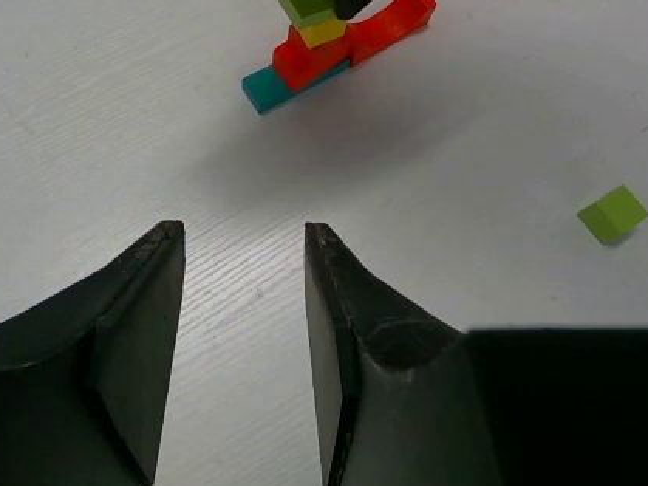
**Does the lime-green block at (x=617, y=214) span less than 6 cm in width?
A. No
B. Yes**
B

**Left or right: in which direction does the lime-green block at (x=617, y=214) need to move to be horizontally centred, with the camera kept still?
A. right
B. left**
B

